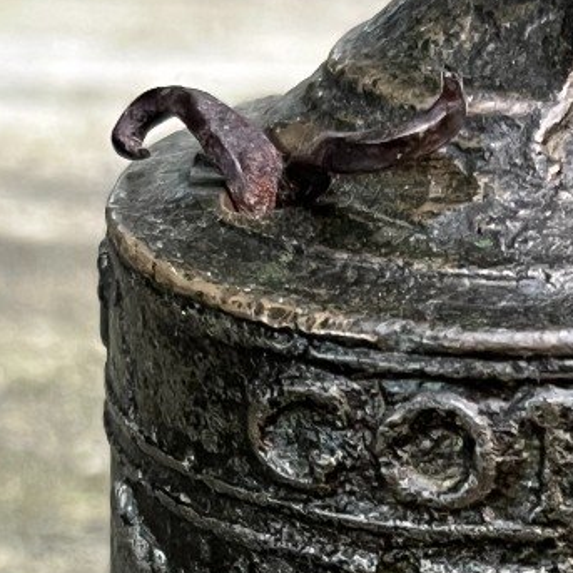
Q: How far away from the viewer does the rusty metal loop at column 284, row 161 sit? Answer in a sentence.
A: The rusty metal loop at column 284, row 161 has a depth from the camera of 22 centimetres.
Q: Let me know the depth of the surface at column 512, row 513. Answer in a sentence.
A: The distance between the camera and the surface at column 512, row 513 comes out to 21 centimetres.
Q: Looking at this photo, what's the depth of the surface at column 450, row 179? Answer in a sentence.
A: The distance between the lens and the surface at column 450, row 179 is 22 centimetres.
